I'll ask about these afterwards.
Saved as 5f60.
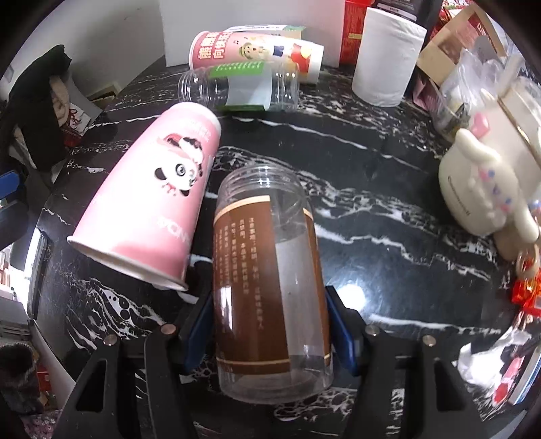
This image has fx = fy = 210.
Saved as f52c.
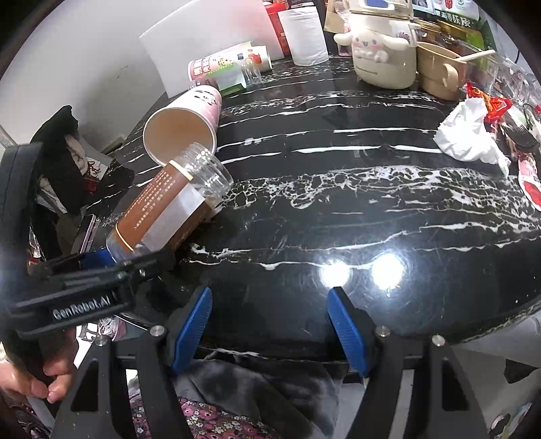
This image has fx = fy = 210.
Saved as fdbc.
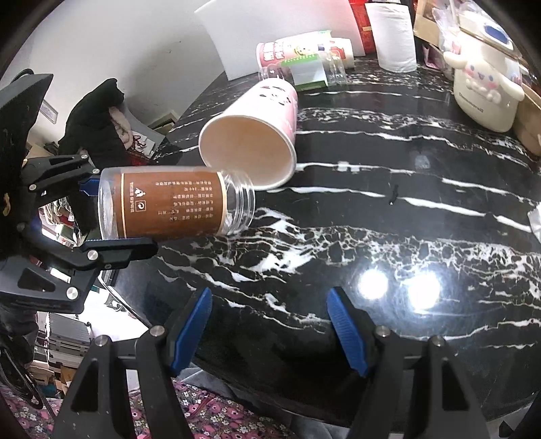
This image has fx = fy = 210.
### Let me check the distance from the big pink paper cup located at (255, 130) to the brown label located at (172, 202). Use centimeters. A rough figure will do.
8 cm

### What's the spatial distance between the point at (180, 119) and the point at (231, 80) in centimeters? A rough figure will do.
17 cm

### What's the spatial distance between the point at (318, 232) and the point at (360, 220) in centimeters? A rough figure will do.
4 cm

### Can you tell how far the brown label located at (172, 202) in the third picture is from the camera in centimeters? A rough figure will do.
13 cm

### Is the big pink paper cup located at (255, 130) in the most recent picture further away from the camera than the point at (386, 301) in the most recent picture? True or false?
true

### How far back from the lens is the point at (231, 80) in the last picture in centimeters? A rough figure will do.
44 cm

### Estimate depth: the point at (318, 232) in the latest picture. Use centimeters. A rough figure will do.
17 cm

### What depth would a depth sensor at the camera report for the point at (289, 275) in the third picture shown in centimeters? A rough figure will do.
16 cm

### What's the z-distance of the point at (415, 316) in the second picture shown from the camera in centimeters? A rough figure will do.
10 cm

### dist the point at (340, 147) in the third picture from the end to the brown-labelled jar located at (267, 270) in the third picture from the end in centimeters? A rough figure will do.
16 cm

